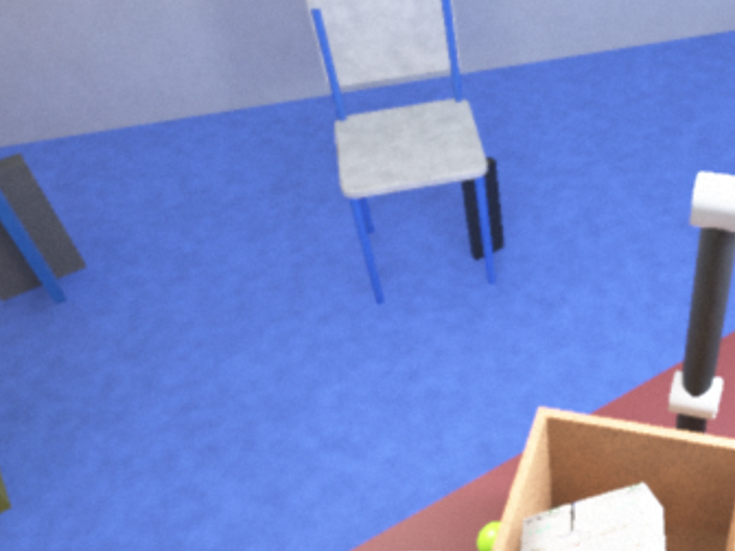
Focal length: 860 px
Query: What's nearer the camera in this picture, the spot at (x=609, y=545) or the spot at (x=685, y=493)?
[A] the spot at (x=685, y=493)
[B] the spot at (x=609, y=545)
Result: B
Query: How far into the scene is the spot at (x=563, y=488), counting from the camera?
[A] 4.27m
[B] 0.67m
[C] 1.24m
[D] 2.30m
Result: C
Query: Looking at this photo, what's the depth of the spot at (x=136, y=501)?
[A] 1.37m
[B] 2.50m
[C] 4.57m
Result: B
